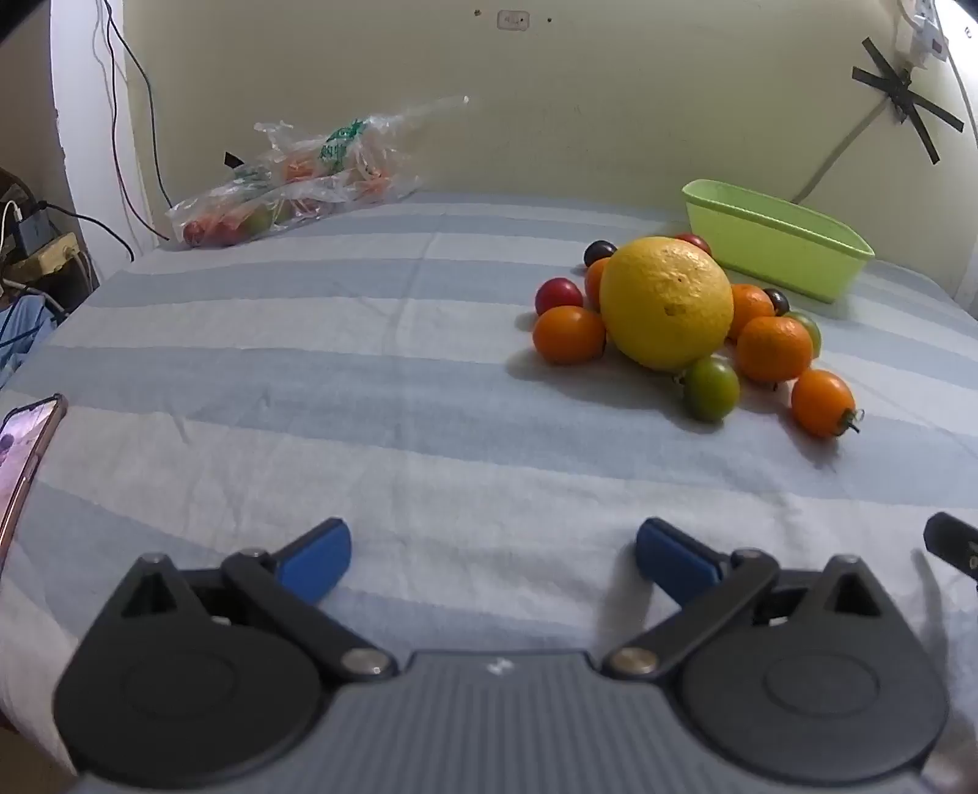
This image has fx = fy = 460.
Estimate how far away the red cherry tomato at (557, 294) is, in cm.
24.0
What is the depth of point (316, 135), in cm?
41.0
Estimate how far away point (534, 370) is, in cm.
21.3
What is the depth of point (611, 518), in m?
0.154
